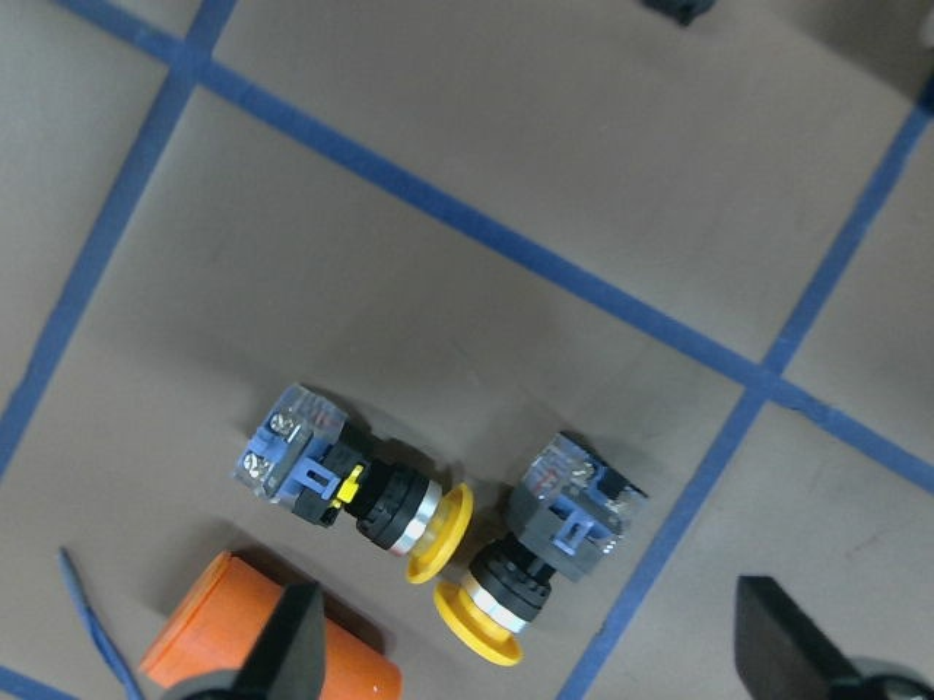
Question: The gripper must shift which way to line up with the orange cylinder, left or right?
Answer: left

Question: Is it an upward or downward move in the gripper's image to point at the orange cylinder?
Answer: down

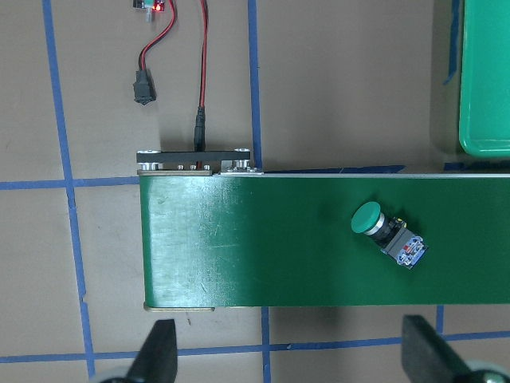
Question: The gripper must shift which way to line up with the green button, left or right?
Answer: right

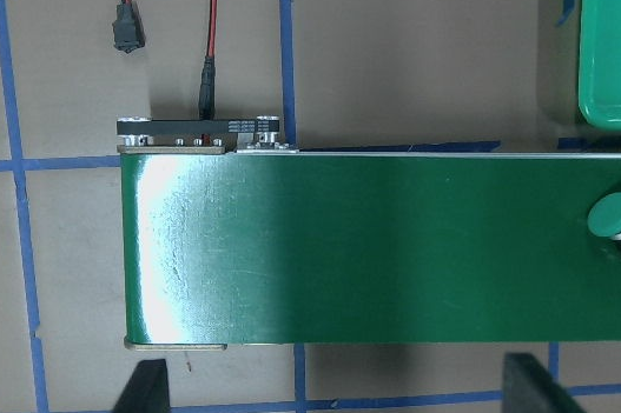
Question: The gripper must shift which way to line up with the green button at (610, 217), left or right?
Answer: right

